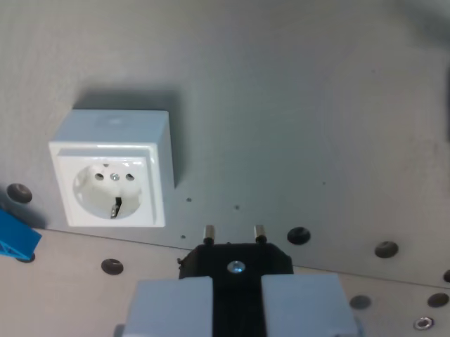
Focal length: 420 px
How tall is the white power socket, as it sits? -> Approx. 5.0 centimeters
